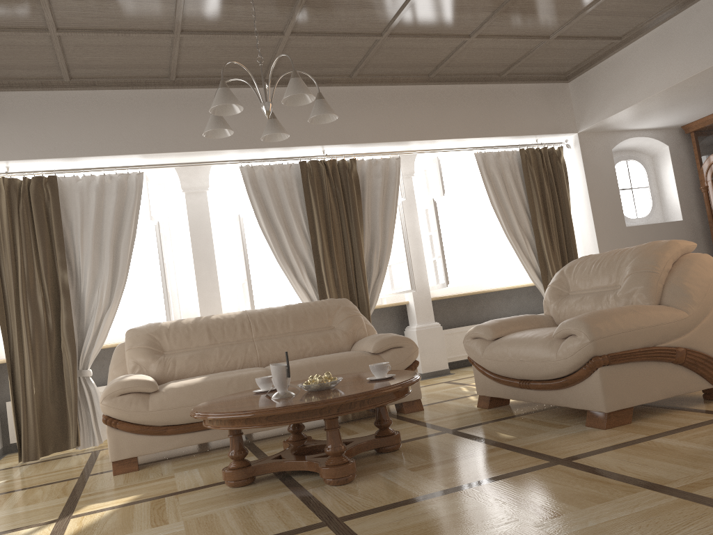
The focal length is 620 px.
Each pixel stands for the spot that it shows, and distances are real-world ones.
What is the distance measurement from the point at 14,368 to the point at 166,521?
2879 mm

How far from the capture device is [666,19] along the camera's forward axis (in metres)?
5.32

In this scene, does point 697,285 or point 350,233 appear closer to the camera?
point 697,285

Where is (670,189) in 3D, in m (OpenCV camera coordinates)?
(3.56, -0.89, 7.01)

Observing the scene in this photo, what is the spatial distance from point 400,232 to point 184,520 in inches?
169

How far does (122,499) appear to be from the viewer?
3.05 m

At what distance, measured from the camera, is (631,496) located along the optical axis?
204cm

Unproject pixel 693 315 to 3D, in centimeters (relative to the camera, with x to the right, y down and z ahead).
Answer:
(176, 25, 323)

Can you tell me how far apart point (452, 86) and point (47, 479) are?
4.83 metres

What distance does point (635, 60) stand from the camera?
226 inches

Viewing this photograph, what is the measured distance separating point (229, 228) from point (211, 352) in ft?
6.77

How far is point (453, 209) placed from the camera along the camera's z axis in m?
7.14

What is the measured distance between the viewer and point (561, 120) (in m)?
6.52

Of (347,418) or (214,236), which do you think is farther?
(214,236)

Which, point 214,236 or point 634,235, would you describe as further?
point 634,235

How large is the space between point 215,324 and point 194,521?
2224mm

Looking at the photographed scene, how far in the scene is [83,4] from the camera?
3873 millimetres

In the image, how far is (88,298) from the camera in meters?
5.00

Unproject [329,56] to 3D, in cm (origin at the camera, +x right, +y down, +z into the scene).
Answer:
(-22, -177, 518)

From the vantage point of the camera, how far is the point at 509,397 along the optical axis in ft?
12.4

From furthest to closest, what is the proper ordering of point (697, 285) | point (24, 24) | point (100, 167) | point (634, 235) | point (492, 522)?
1. point (634, 235)
2. point (100, 167)
3. point (24, 24)
4. point (697, 285)
5. point (492, 522)

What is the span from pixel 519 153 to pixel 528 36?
1.42 m

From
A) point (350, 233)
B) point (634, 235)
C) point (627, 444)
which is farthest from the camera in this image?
point (634, 235)
